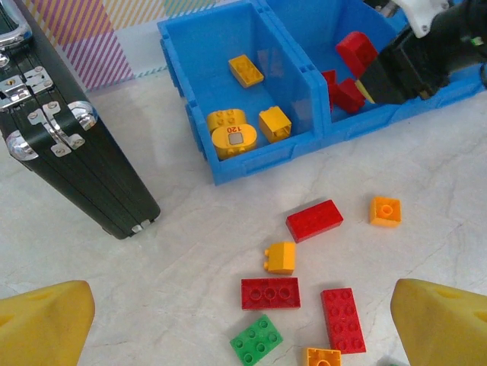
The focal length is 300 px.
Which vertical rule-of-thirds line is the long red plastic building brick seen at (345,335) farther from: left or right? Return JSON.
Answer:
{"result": "left"}
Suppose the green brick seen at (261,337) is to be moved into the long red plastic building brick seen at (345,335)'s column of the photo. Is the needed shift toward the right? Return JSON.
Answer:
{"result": "yes"}
